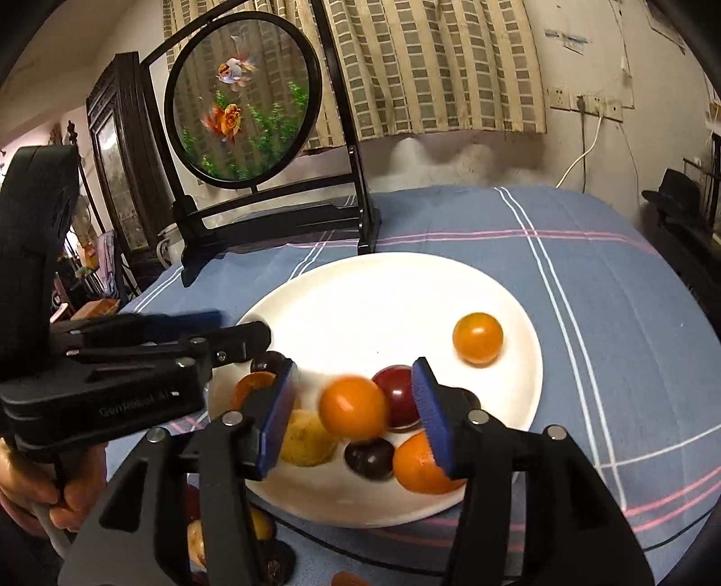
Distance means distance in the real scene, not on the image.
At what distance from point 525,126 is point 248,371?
915 mm

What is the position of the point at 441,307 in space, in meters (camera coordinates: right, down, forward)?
(0.076, 0.012, 0.241)

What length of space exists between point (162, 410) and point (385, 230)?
38.0 centimetres

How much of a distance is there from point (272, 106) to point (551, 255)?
1.332 ft

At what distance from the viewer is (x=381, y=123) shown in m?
0.774

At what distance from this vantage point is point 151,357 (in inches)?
2.98

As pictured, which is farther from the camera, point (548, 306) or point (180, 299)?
point (180, 299)

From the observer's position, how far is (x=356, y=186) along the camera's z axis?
360mm

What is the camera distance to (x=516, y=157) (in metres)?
0.767

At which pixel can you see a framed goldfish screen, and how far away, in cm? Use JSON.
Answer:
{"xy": [241, 102], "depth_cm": 30.8}

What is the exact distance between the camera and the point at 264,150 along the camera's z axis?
353 mm

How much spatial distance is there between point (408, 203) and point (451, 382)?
0.366 m

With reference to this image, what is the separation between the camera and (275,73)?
0.274 metres

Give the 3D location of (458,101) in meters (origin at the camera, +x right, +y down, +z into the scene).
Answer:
(0.322, -0.614, 0.684)

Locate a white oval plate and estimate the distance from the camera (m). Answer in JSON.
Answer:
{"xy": [361, 298], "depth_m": 0.279}

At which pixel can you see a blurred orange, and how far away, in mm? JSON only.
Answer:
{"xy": [354, 408], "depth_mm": 128}

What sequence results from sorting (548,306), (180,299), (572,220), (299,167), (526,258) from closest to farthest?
(548,306) → (526,258) → (572,220) → (180,299) → (299,167)

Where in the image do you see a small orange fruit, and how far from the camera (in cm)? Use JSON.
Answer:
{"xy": [478, 338], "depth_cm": 17.8}

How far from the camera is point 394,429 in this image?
0.153 m

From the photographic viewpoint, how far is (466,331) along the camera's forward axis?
18.4 cm

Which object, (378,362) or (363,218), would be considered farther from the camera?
(363,218)

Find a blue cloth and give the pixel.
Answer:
(609,289)
